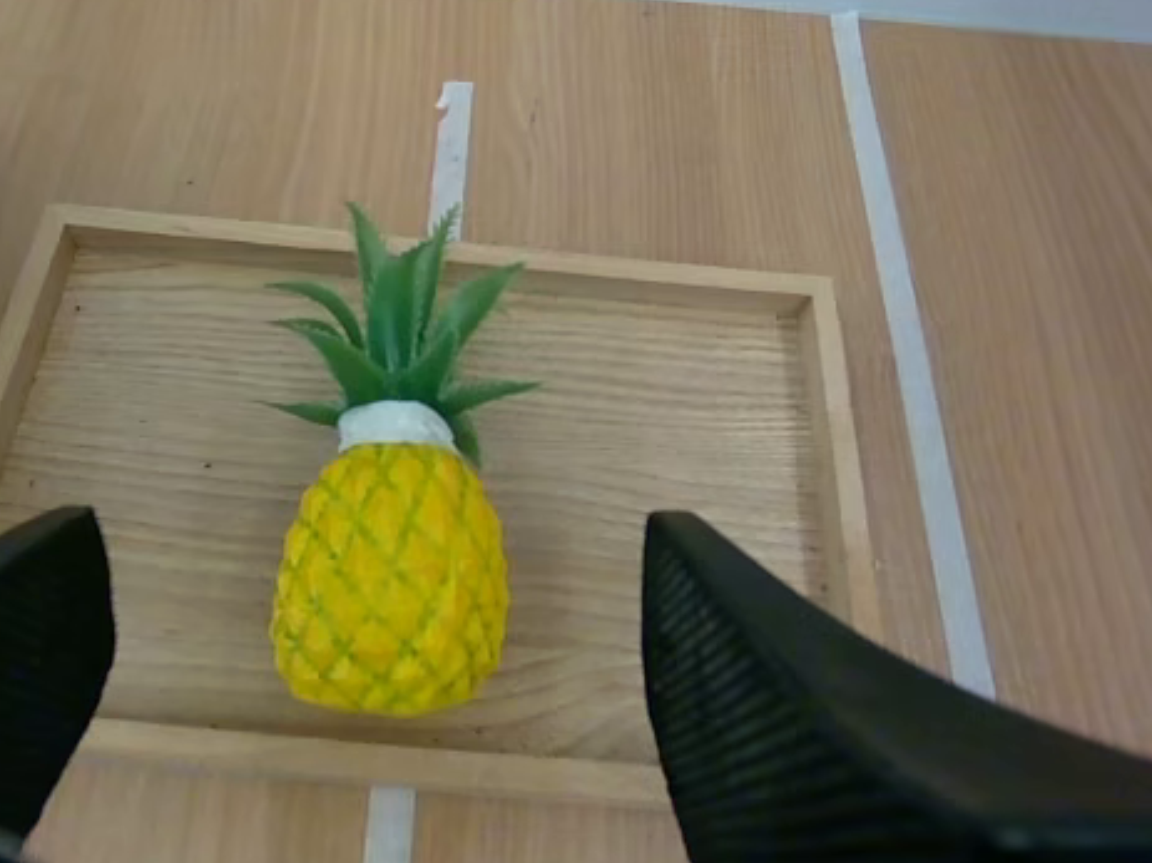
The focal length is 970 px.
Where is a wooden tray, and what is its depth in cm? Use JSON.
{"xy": [695, 381], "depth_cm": 31.1}
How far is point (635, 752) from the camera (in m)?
0.254
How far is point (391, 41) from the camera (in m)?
0.392
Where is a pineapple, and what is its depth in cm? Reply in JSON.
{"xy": [391, 598], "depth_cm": 21.5}
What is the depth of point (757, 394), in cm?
31.0
